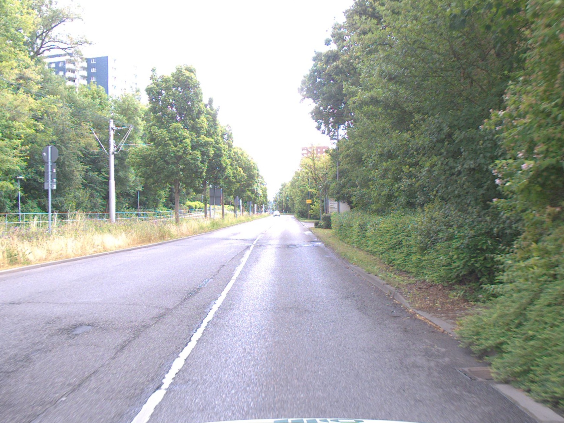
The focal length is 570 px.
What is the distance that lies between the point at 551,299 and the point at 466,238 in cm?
392

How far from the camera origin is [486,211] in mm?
9975

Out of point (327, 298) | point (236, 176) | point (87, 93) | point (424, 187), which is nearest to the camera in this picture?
point (327, 298)

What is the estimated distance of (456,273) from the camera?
31.9 ft

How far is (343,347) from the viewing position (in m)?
6.60

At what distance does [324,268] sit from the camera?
15.9 m

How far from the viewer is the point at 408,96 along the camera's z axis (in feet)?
40.0

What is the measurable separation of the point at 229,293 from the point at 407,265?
182 inches

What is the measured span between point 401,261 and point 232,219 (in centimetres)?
5268

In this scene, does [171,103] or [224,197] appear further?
[224,197]

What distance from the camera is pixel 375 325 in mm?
7888

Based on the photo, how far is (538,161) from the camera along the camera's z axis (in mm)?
5881

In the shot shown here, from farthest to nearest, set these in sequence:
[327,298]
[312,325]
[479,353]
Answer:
1. [327,298]
2. [312,325]
3. [479,353]

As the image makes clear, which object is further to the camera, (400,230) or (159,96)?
(159,96)

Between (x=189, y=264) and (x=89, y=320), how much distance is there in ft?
27.8

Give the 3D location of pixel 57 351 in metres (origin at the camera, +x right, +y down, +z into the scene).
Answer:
(-2.46, 1.46, 6.26)

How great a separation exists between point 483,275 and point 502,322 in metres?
3.48

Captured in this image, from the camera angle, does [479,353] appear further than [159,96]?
No

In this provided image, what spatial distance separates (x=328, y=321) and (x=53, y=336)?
3626 millimetres

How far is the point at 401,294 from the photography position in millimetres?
10156

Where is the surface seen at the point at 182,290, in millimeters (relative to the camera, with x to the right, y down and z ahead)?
(-1936, 1464, 11046)

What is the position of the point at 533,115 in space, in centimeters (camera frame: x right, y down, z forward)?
(263, -96, 591)

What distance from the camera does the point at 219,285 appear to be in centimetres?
1194
